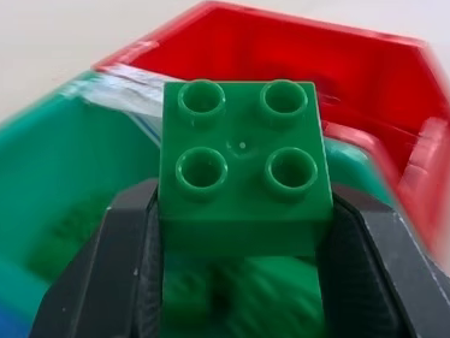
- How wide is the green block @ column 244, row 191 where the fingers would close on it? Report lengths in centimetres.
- 3.2 cm.
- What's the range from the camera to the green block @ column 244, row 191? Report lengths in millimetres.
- 89 mm.
